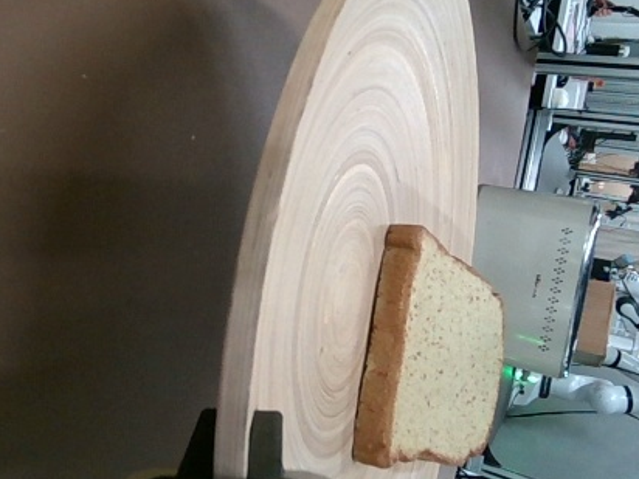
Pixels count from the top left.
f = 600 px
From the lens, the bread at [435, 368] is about 11.4 in away.
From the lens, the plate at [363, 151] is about 8.9 in away.
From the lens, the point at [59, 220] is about 8.1 in away.
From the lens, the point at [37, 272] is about 7.9 in away.
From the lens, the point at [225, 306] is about 12.8 in away.
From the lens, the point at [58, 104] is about 7.8 in away.
